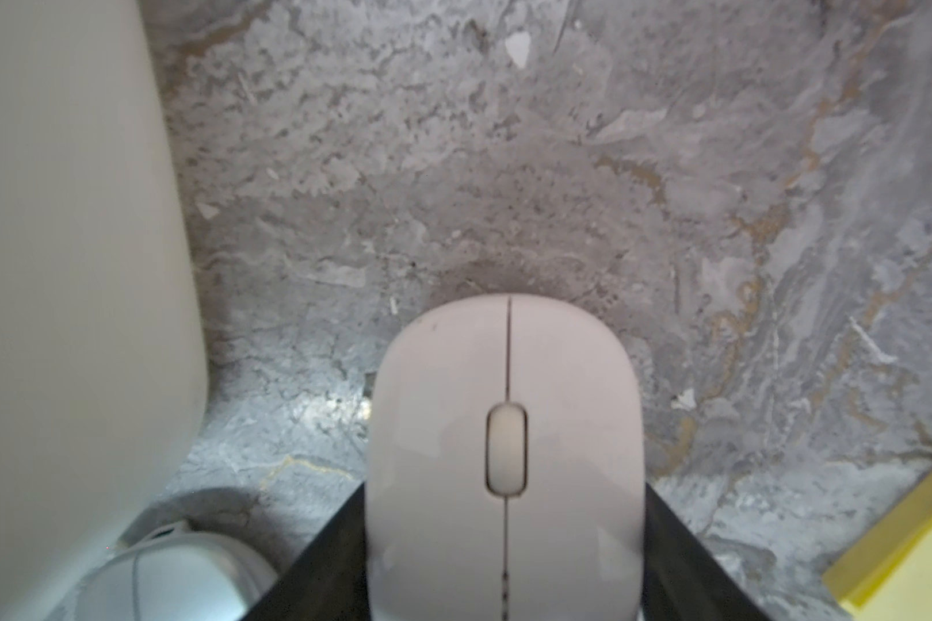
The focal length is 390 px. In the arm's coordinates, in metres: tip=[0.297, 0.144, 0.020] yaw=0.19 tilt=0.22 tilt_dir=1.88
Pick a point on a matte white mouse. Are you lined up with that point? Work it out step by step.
Matte white mouse: pixel (504, 492)
Going straight down, the gripper lands at: (511, 500)
Gap right in the picture ≈ -0.001 m
Gap up in the picture ≈ 0.018 m
Picture right, in the arm's axes = (cos(yaw), sin(yaw)) = (cos(0.19), sin(0.19)) = (0.982, 0.189)
Picture up, in the arm's axes = (-sin(yaw), cos(yaw)) = (-0.189, 0.982)
Move = gap right · picture right + gap up · picture up = -0.001 · (0.982, 0.189) + 0.018 · (-0.189, 0.982) = (-0.004, 0.017) m
Goal = tip + move = (0.297, 0.144) + (-0.004, 0.017) = (0.293, 0.161) m
Distance to move = √((-0.004)² + 0.017²) = 0.017 m
Lined up (within 0.02 m)? 0.017 < 0.02, so yes
